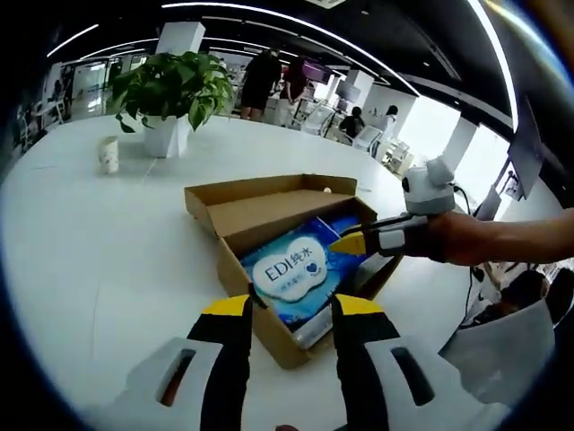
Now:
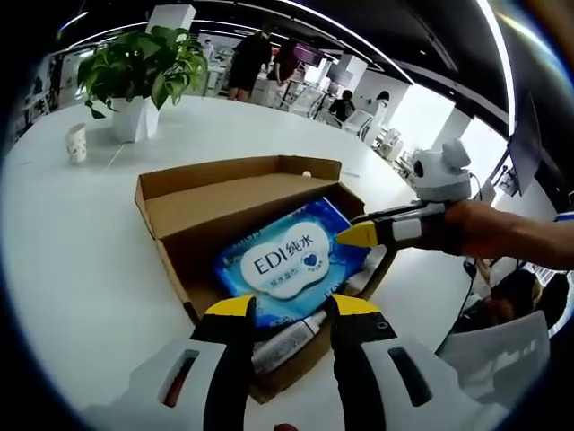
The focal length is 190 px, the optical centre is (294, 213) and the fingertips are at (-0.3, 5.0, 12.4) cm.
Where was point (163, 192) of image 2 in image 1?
[218, 201]
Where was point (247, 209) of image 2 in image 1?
[280, 219]
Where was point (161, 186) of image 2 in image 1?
[214, 196]
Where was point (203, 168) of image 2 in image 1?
[242, 184]
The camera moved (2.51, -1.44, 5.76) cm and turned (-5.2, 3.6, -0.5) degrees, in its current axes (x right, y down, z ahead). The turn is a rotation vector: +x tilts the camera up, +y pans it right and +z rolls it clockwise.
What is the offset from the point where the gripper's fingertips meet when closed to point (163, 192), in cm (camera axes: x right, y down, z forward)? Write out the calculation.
Match in image 1: (218, 201)
Lens distortion: too large to triangulate
Depth by eye ≈ 24.0 cm
Right of the camera ≈ -20.0 cm
Down from the camera ≈ -3.3 cm
Offset = (right, down, depth) − fingertips = (-20.0, -3.3, 24.0) − (-0.3, 5.0, 12.4) = (-19.7, -8.3, 11.6) cm
Between the fingers? no
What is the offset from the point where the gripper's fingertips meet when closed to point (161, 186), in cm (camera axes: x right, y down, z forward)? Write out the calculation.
Match in image 1: (214, 196)
Lens distortion: too large to triangulate
Depth by eye ≈ 23.6 cm
Right of the camera ≈ -20.2 cm
Down from the camera ≈ -4.2 cm
Offset = (right, down, depth) − fingertips = (-20.2, -4.2, 23.6) − (-0.3, 5.0, 12.4) = (-19.9, -9.2, 11.2) cm
Between the fingers? no
